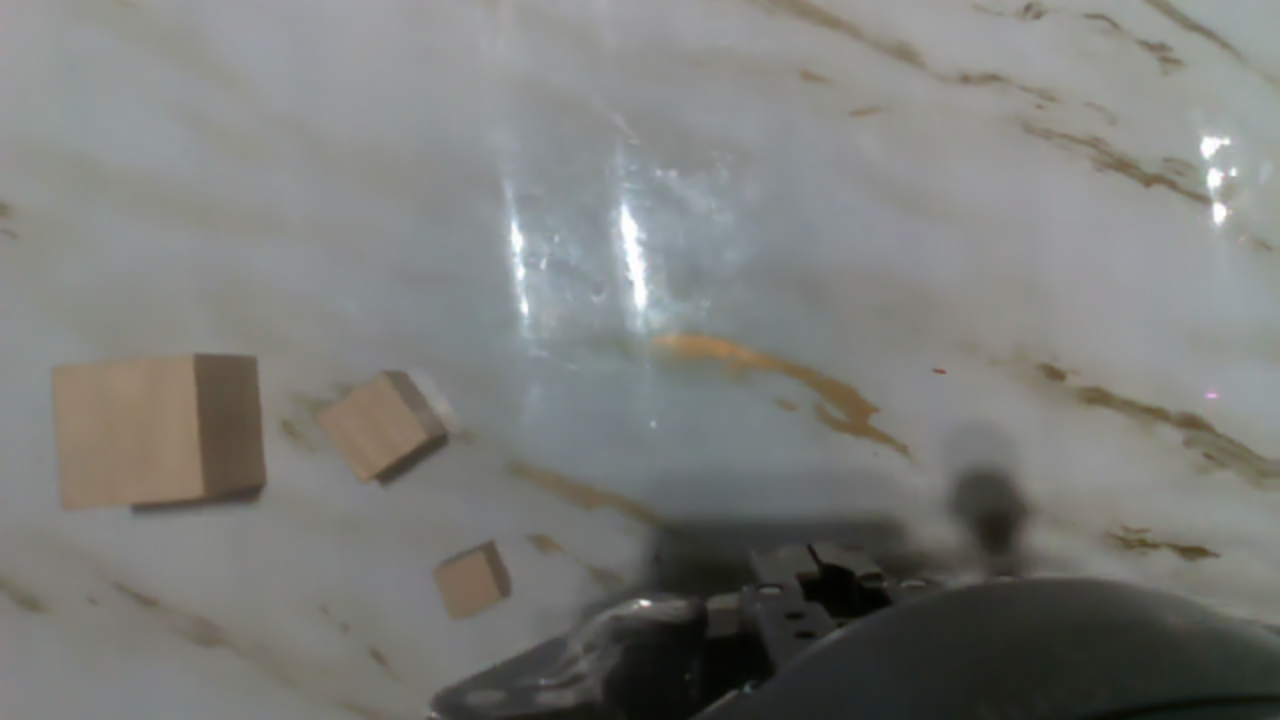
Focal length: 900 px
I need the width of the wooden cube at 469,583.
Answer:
~0.026 m
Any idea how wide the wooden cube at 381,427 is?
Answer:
~0.036 m
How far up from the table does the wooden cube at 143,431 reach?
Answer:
~0.047 m
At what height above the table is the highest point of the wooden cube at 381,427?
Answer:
~0.029 m
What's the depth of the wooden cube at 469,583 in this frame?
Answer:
~0.343 m
